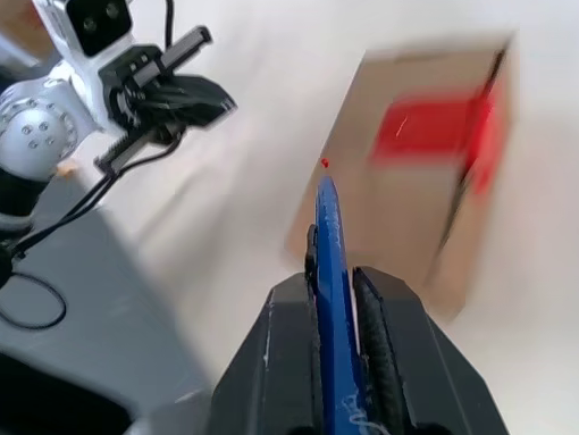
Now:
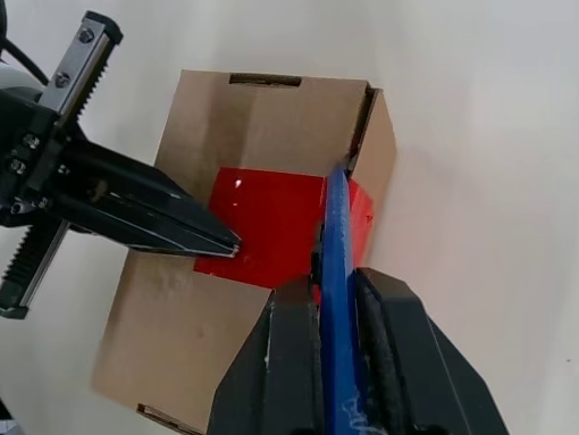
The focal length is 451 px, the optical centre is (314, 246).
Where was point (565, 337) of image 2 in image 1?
out of view
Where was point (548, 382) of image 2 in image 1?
out of view
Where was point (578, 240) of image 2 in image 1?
out of view
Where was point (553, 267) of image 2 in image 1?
out of view
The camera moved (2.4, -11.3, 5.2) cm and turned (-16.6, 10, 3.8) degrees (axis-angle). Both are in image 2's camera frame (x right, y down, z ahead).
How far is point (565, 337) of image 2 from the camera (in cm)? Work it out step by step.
Same point in image 1: out of view, so can't triangulate
Depth: about 18.4 cm
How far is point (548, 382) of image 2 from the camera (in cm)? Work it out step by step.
Same point in image 1: out of view, so can't triangulate
Depth: about 18.3 cm
